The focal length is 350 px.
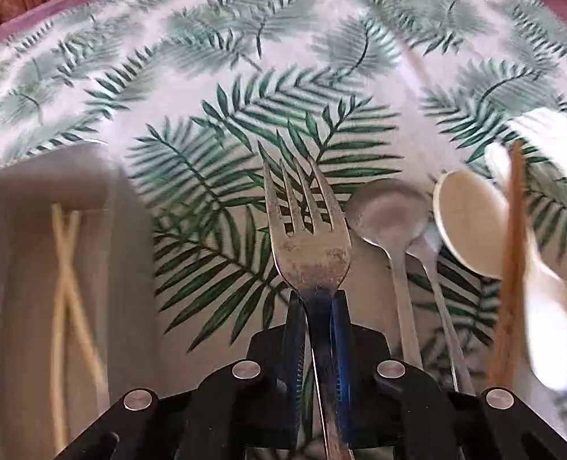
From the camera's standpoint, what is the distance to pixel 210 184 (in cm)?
20.2

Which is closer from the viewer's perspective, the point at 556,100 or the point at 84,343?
the point at 84,343

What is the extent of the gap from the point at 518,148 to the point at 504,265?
0.267ft

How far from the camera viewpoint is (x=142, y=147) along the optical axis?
222 mm

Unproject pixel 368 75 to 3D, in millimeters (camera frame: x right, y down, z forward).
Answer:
(64, -120, 248)

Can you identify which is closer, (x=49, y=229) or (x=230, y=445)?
(x=230, y=445)

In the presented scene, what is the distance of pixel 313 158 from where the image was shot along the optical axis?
0.207 metres

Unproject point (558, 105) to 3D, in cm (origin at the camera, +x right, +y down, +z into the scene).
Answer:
(24.5, -11.1, 23.1)

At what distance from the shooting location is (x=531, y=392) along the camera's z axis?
127 mm

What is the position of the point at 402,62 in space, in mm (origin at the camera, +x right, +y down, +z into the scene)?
(97, -140, 257)

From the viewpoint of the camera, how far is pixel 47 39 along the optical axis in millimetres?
357

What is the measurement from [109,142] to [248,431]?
225 mm

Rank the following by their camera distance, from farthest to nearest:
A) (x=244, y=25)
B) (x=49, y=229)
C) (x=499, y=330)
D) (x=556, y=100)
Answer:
(x=244, y=25), (x=556, y=100), (x=49, y=229), (x=499, y=330)

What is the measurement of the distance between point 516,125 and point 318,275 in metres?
0.207

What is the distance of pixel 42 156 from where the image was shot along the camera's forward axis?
15.3cm

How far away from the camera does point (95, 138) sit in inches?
9.15

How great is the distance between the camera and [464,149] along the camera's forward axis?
20.6cm

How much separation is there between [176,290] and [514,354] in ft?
0.551

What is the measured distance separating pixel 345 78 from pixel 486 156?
0.120 meters

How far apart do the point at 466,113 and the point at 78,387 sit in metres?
0.301

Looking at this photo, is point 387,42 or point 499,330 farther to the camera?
point 387,42

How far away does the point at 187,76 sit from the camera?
0.856 ft

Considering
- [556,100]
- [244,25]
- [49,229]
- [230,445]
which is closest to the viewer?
[230,445]
